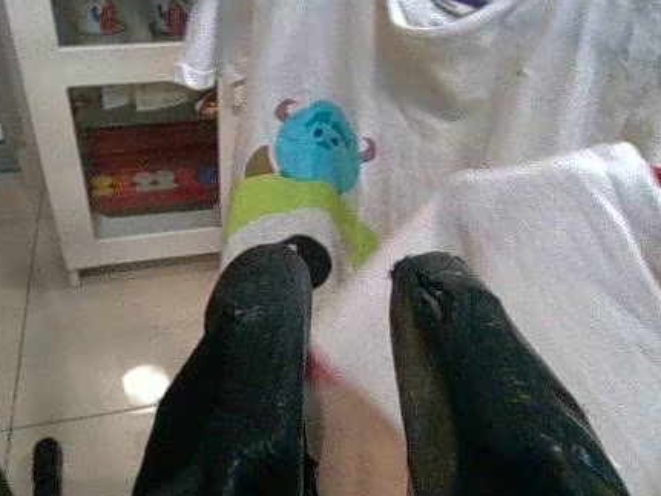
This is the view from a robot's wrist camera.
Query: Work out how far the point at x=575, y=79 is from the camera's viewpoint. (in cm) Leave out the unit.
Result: 41.6
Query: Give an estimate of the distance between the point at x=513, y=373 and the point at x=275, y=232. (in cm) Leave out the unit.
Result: 52.6
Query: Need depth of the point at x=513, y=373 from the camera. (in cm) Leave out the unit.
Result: 6.8
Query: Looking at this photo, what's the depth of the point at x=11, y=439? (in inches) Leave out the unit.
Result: 36.0
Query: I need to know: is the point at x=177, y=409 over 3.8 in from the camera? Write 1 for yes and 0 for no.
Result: 0
